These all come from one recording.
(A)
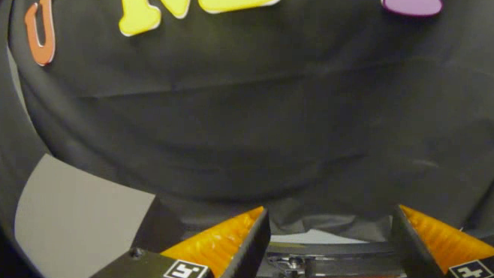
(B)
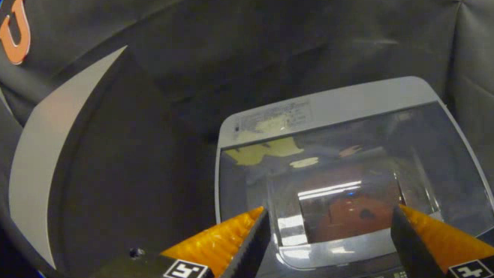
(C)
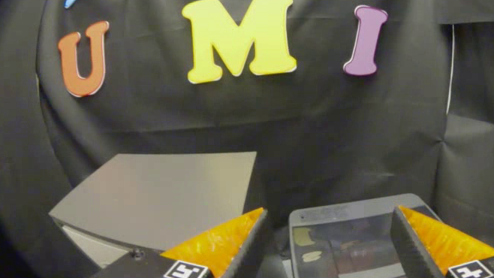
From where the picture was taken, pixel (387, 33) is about 61.3 cm away.
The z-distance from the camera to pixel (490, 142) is 48.4 cm.
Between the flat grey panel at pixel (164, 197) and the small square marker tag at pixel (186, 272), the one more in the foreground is the small square marker tag.
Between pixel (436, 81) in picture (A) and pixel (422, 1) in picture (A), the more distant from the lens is pixel (436, 81) in picture (A).
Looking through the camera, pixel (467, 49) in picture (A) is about 27.6 cm away.
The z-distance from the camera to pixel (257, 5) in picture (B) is 50.6 cm.
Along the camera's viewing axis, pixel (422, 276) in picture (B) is 6.9 cm out.
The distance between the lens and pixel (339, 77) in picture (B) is 69.2 cm.
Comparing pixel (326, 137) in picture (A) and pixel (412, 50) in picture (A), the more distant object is pixel (326, 137) in picture (A).
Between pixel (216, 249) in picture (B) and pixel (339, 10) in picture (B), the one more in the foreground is pixel (216, 249) in picture (B).
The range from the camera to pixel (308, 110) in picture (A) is 49.9 cm.
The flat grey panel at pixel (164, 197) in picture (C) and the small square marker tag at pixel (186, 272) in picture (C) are 30.9 cm apart.
